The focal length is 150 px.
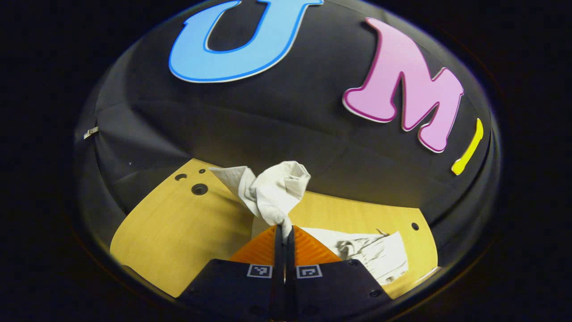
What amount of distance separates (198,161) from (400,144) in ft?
2.100

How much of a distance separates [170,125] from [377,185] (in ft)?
2.070

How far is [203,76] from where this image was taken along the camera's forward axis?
181 mm

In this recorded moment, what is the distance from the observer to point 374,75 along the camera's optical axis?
0.154m

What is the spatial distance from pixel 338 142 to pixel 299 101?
0.121 m

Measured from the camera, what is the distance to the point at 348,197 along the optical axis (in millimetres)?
422

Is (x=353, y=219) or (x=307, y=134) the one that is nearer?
(x=307, y=134)

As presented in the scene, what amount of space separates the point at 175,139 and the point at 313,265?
1.597 ft

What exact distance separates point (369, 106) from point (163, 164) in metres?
0.686

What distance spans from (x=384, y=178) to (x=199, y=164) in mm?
610

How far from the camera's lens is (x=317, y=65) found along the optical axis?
16.6 cm

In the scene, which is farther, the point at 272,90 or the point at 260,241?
the point at 272,90

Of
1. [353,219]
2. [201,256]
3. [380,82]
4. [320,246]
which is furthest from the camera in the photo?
[353,219]

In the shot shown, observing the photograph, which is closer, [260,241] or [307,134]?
[260,241]

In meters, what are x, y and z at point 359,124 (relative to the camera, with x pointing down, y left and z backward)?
(-0.083, -0.137, -0.231)

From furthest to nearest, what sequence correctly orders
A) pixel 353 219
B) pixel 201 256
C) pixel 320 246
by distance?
pixel 353 219 > pixel 201 256 > pixel 320 246

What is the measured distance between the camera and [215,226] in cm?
28.4

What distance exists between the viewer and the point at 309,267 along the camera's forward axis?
6.0 centimetres

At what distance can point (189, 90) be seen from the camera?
0.698ft

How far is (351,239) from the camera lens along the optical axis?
0.301m

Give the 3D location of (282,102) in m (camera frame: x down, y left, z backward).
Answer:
(-0.121, 0.006, -0.226)

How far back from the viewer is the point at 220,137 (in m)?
0.316

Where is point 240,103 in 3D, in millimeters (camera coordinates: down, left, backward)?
(-130, 86, -236)
